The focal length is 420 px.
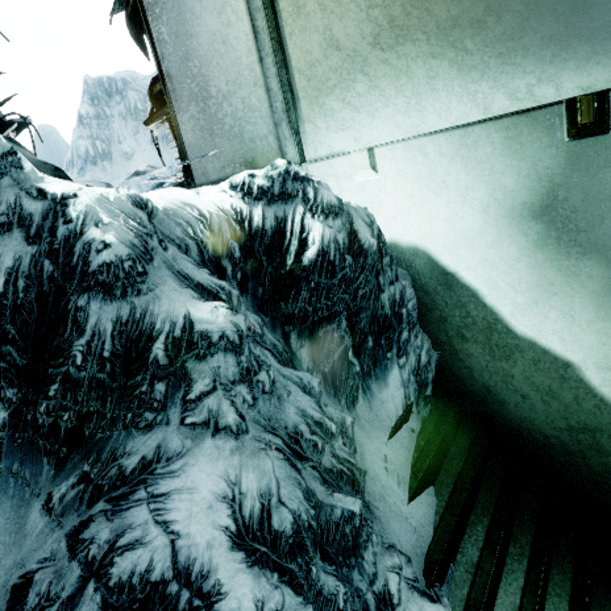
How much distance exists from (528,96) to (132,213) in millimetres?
1748

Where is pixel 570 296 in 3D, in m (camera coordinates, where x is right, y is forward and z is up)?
(1.25, 2.13, 0.05)

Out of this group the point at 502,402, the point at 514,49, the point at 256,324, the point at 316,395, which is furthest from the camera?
the point at 502,402

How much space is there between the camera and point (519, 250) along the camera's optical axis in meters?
2.16

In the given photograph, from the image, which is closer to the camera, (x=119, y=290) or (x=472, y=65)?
(x=119, y=290)

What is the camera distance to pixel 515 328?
2.33 metres

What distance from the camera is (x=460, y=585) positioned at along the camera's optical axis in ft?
6.27

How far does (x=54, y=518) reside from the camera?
964 mm

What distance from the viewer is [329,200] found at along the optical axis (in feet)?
5.80

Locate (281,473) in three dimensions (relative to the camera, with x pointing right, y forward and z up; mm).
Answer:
(-68, 1105, -429)

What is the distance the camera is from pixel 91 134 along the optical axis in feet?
86.1

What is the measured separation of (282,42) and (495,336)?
79.9 inches

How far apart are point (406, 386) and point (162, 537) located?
1.71 metres

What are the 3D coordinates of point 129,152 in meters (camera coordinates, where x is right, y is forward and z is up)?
(-11.68, 26.43, 10.17)

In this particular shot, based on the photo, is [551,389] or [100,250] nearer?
[100,250]

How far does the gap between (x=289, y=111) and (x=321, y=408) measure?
184 centimetres

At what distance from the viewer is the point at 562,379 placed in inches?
91.0

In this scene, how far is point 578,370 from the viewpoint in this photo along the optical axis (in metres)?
2.25

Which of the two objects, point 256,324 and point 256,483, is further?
point 256,324

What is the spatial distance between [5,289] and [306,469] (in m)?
0.94

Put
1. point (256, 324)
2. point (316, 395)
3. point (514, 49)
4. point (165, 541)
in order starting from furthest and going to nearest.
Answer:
1. point (514, 49)
2. point (316, 395)
3. point (256, 324)
4. point (165, 541)

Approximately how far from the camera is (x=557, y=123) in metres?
1.86

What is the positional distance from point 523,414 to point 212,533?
2.12 meters
